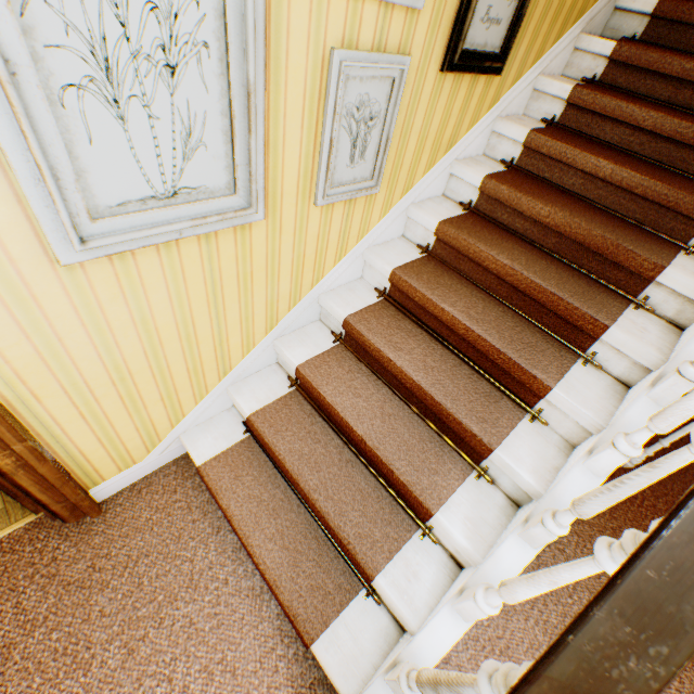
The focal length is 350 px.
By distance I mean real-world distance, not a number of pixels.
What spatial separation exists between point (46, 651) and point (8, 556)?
525 mm

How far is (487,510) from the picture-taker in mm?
1685

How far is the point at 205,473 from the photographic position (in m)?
2.01

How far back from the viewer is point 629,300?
187 cm

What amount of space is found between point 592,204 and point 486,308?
934 millimetres

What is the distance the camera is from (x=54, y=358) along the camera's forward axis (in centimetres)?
132

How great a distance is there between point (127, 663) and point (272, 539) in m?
0.80

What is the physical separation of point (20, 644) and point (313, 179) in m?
2.53

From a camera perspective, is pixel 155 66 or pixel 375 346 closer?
pixel 155 66

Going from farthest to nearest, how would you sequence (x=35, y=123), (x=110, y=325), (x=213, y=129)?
(x=110, y=325)
(x=213, y=129)
(x=35, y=123)

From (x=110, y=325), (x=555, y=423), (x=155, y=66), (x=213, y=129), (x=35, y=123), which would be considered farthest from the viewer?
(x=555, y=423)

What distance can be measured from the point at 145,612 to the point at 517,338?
2.37 meters

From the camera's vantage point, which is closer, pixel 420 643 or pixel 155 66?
pixel 155 66

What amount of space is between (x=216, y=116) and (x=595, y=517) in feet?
10.8

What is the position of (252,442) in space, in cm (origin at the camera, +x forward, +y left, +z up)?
(219, 60, -60)

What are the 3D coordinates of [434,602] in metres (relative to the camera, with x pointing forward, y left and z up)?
(1.59, -0.40, -1.17)

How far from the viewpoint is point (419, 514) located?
70.2 inches

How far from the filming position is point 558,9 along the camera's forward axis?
6.63 ft

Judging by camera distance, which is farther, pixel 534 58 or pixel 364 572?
pixel 534 58

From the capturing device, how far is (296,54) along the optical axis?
1211 mm

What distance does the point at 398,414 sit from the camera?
77.0 inches

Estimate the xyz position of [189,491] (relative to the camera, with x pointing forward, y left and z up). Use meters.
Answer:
(2.16, 0.98, -0.90)

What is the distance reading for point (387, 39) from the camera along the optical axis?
1.41 m
